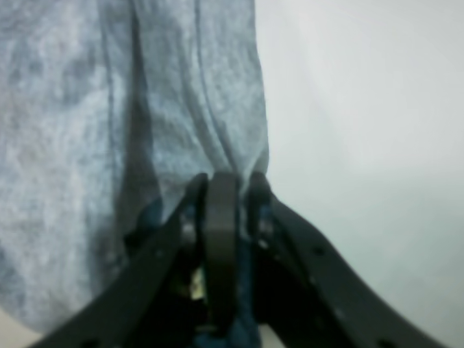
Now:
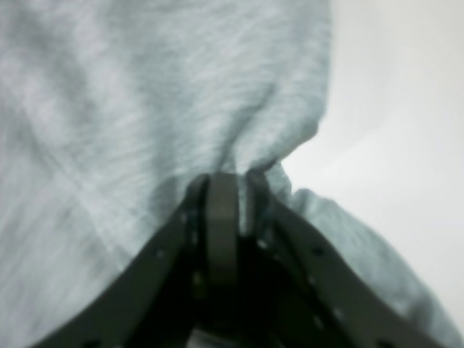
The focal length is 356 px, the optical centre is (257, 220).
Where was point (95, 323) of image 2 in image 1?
on the gripper
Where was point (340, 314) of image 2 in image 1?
on the gripper
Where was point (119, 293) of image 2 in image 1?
on the gripper
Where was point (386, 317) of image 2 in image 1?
on the gripper
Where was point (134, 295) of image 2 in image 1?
on the gripper
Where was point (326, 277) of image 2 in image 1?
on the gripper
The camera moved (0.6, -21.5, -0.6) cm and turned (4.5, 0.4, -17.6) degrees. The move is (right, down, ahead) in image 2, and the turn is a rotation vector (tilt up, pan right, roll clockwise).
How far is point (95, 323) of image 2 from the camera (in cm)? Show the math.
In image 1: it moves with the camera, so can't triangulate
Depth by eye ≈ 6.3 cm
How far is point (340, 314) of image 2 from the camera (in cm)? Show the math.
In image 1: it moves with the camera, so can't triangulate
Depth by eye ≈ 6.4 cm
